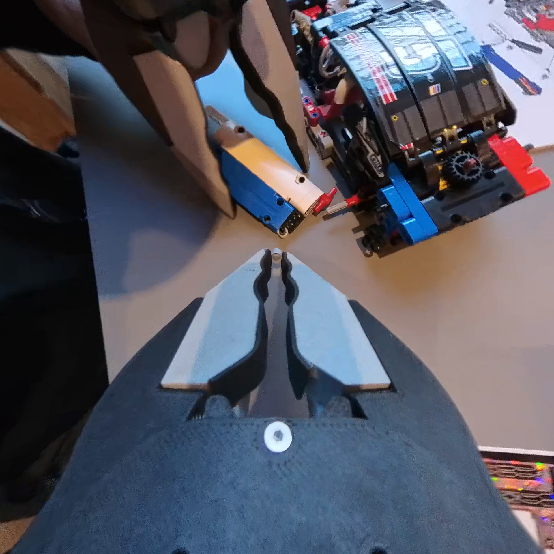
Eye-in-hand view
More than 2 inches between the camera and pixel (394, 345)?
Yes.
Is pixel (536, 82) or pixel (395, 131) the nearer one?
pixel (395, 131)
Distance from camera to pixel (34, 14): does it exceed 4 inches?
Yes.
